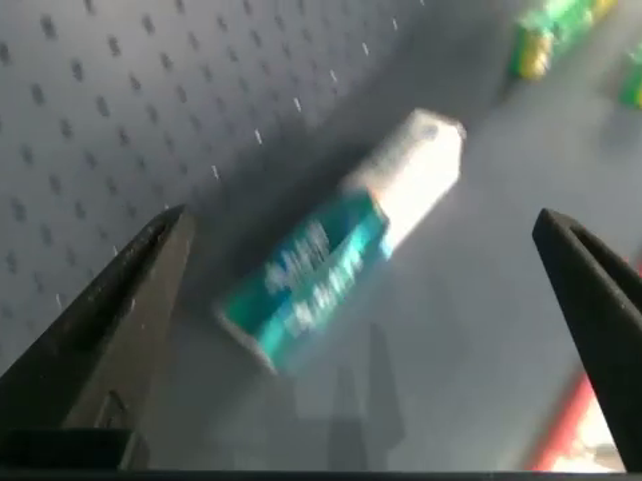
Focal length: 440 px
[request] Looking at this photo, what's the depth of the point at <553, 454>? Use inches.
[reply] About 9.6 in.
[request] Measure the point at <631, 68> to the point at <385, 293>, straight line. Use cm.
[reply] About 29.3 cm.
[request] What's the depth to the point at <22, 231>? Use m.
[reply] About 0.266 m.
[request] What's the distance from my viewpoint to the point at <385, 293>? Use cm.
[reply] About 31.1 cm.
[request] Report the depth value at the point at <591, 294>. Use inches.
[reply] About 3.9 in.
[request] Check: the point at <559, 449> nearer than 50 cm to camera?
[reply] Yes.
